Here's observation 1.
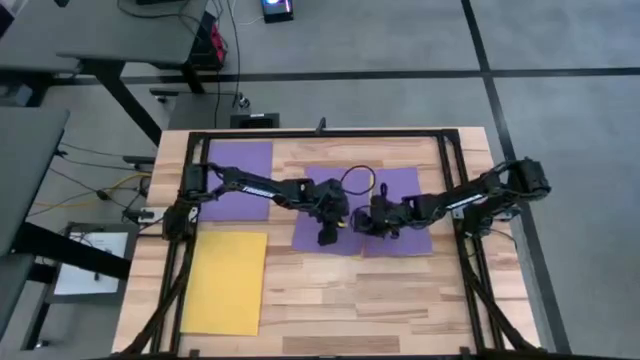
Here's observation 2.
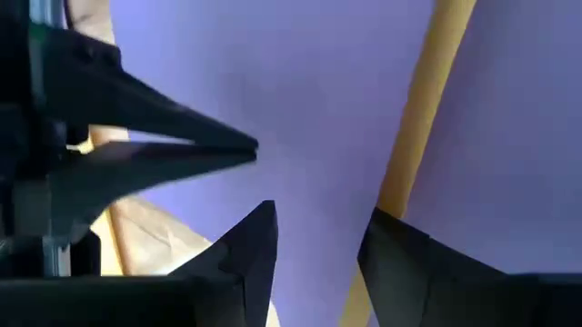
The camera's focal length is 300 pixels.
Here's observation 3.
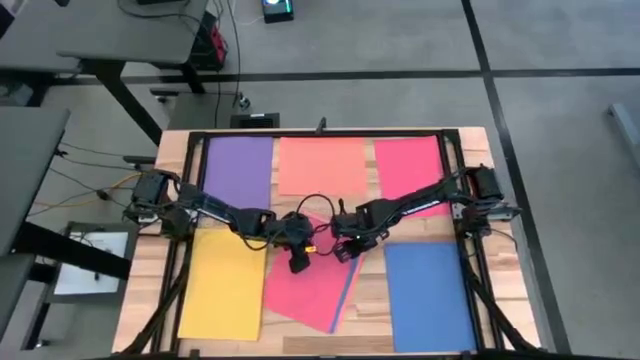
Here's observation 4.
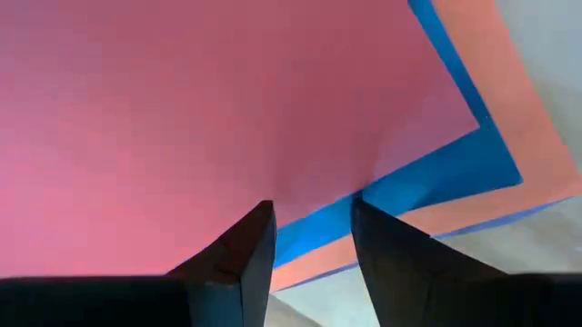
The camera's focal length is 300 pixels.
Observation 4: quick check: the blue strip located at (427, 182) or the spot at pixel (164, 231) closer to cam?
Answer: blue strip located at (427, 182)
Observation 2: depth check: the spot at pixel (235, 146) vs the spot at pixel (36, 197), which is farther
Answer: spot at pixel (235, 146)
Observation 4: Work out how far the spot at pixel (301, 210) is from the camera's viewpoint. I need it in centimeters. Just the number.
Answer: 11.3
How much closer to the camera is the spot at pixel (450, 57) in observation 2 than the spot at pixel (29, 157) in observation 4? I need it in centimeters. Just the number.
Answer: 4.6
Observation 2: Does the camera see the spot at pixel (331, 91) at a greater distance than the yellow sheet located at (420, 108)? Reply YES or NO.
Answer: YES
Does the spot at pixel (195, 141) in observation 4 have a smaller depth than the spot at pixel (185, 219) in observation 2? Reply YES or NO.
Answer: YES
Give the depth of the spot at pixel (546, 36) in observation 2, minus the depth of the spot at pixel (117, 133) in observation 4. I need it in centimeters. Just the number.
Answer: -4.0
